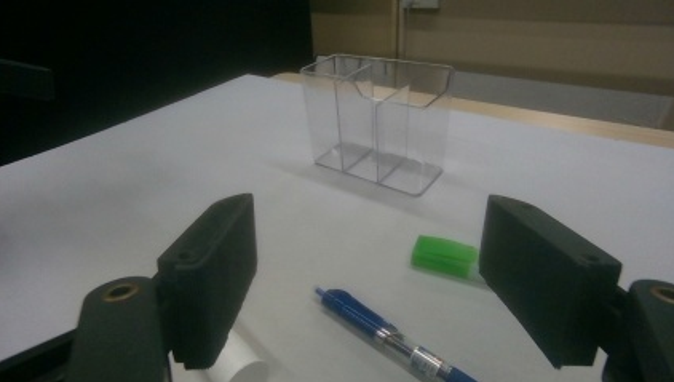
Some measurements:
Input: In terms of depth, which comes first from the camera: point 617,104 or point 372,222?
Output: Point 372,222
Input: Compared with point 499,266, is point 350,246 closer to the camera? Write 1 for yes and 0 for no.
Output: 0
Input: Estimate how far from the lens point 436,59 is.
Output: 169 cm
